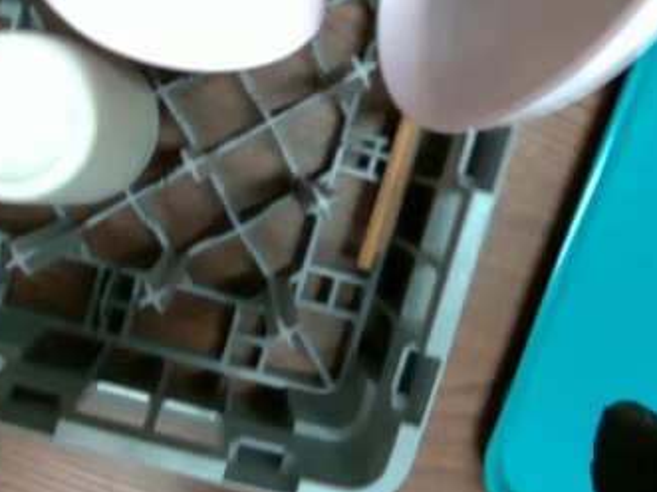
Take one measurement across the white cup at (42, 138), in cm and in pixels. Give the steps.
True size ~ 5.6 cm
Opposite edges: (42, 34), (42, 201)
Size in pixels = 201 - 34 = 167 px
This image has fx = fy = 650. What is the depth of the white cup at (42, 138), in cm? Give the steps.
Distance from the camera = focal length * true size / size in pixels = 650 * 5.6 / 167 = 21.8 cm
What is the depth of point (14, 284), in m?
0.328
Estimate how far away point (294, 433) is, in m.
0.286
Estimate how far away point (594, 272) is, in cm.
35.3
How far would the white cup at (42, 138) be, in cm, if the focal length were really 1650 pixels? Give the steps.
Distance from the camera = focal length * true size / size in pixels = 1650 * 5.6 / 167 = 55.3 cm
